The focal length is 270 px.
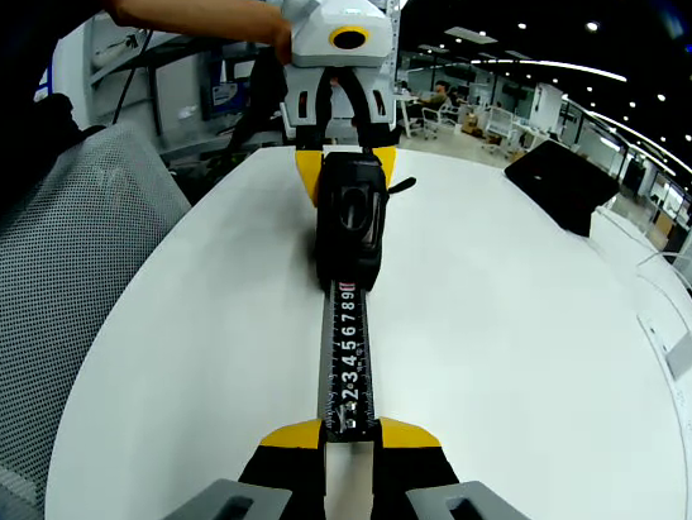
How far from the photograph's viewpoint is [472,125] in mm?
3937

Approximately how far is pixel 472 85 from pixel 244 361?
19.119ft

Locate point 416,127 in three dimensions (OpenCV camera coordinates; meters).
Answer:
(1.050, -2.040, 3.622)

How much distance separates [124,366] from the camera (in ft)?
0.422

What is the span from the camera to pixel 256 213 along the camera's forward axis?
28.7 cm

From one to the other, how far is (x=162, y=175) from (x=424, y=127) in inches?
161.15

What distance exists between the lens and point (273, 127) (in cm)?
100.5

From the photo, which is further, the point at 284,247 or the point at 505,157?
the point at 505,157

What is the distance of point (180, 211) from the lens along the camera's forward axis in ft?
0.989

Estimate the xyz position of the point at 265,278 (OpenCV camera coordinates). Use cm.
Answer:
(-6.4, 1.4, 20.4)

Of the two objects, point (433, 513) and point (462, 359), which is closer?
point (433, 513)

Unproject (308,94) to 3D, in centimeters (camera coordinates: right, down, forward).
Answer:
(-3.1, -13.8, 19.0)

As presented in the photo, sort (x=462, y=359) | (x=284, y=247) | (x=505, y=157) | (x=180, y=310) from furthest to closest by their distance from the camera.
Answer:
(x=505, y=157) → (x=284, y=247) → (x=180, y=310) → (x=462, y=359)

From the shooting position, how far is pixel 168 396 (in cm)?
11.9

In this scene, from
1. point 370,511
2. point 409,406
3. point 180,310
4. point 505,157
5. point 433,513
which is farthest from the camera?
point 505,157

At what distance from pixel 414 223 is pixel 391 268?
84mm

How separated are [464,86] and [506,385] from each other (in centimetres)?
573.2

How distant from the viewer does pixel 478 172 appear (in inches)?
18.15

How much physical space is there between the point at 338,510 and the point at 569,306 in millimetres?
259

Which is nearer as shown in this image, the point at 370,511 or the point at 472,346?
the point at 370,511

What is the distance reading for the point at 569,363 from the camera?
14.3 centimetres

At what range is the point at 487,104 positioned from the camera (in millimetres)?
3944

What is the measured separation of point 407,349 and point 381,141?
0.166 metres
